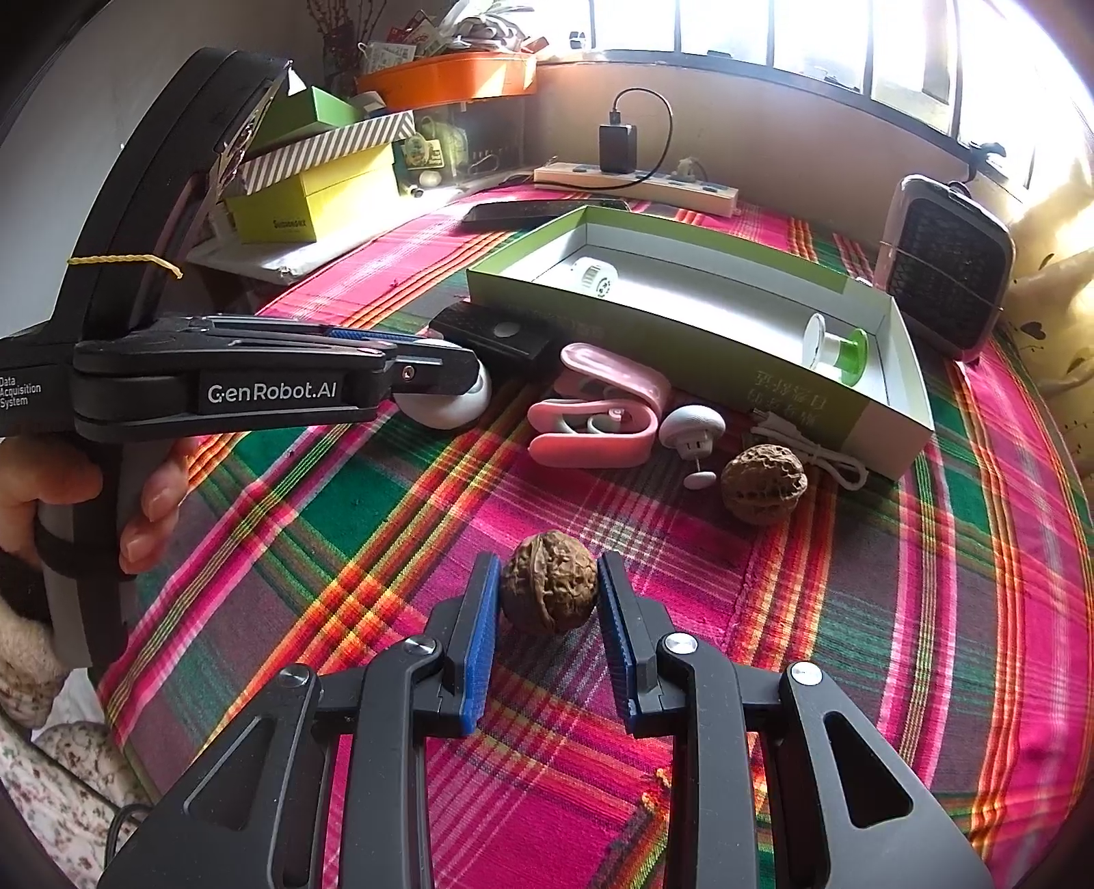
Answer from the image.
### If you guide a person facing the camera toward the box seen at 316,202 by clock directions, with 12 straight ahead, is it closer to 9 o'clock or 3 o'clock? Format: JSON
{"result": "3 o'clock"}

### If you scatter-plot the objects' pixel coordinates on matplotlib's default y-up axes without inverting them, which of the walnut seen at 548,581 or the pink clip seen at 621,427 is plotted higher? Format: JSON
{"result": "the walnut"}

